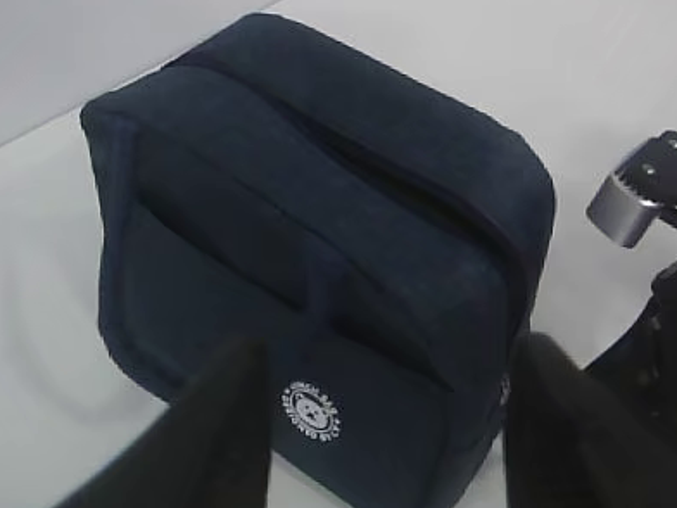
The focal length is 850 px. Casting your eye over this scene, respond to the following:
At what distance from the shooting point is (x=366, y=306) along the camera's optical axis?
32.7cm

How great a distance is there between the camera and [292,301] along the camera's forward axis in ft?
1.180

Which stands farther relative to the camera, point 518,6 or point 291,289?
point 518,6

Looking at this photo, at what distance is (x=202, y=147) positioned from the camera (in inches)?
13.45

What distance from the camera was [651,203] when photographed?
38.1cm

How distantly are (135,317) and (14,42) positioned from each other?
0.786 feet

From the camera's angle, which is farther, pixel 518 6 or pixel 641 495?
pixel 518 6

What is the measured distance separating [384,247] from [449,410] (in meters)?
0.072

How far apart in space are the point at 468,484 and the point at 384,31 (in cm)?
39.2

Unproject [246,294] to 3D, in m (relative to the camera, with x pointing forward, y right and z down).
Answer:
(0.371, -0.040, 0.017)

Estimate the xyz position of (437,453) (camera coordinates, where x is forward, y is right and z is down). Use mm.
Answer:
(368, 42, 84)

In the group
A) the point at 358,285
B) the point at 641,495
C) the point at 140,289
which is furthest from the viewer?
the point at 140,289

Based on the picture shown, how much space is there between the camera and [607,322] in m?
0.522

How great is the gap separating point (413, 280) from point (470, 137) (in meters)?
0.075

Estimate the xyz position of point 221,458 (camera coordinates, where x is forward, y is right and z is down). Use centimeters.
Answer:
(9.2, -1.2, 2.1)

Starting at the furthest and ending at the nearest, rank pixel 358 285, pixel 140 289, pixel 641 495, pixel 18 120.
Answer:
pixel 18 120 → pixel 140 289 → pixel 358 285 → pixel 641 495

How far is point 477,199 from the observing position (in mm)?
336

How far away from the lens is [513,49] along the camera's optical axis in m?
0.686

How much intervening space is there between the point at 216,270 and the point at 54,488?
0.171 meters

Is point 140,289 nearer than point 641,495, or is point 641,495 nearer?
point 641,495

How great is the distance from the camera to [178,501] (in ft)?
0.264

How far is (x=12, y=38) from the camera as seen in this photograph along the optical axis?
0.563 m

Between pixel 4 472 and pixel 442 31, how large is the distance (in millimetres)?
460
